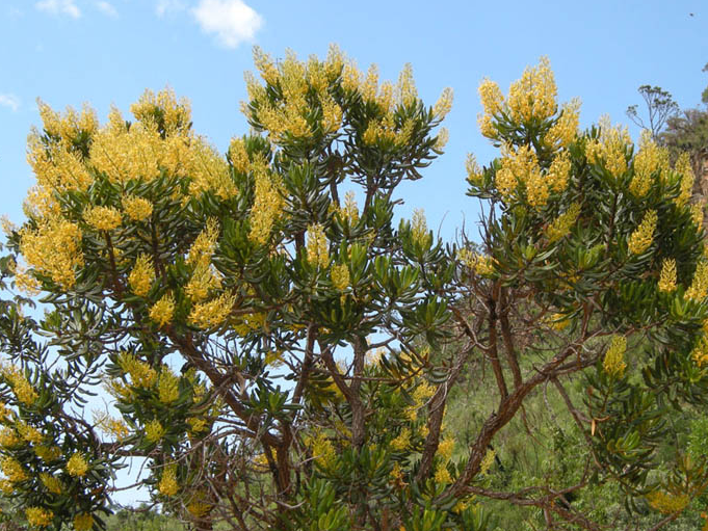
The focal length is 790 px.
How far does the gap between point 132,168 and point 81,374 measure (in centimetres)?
145

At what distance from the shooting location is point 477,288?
4.30 m

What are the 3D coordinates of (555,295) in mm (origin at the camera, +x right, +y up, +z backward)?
(1113, -166, -4299)

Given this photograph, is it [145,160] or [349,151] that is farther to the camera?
[349,151]

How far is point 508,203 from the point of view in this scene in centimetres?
411

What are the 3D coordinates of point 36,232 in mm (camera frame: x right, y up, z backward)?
(-1732, 179, -4407)

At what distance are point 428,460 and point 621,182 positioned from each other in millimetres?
2001

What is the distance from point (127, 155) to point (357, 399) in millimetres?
1935

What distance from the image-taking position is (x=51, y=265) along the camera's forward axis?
12.2 feet

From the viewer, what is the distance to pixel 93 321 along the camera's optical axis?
4.13 m

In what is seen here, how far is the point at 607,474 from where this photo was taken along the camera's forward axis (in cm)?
397

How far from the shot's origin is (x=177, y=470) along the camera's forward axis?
4.33 meters

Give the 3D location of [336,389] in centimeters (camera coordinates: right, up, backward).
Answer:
(-12, -81, -516)

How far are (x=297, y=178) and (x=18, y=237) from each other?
179 centimetres

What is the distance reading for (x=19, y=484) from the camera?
433 cm

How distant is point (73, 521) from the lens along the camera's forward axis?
4434 mm

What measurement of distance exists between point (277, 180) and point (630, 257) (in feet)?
6.29

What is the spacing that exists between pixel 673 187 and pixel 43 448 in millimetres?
3578

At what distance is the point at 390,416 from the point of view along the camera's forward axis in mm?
4971

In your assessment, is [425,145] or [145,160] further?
[425,145]

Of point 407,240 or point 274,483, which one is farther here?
point 274,483
